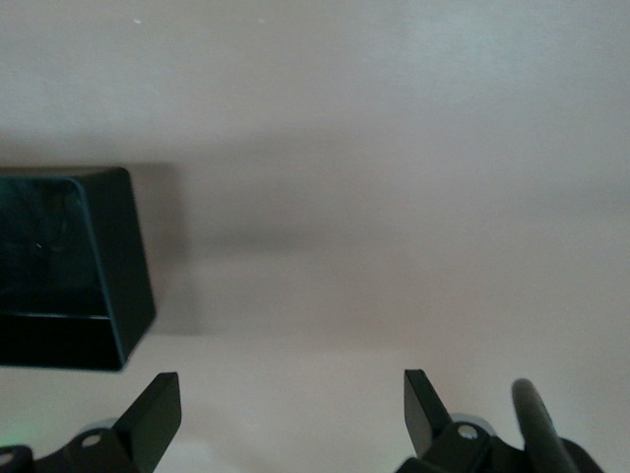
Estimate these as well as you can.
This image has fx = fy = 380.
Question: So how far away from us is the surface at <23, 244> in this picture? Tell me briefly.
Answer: The camera is separated from the surface at <23, 244> by 20.3 inches.

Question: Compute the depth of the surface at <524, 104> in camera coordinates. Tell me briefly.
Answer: The surface at <524, 104> sits 15.8 inches from the camera.

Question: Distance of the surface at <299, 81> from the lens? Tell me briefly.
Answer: The estimated depth of the surface at <299, 81> from the camera is 16.4 inches.

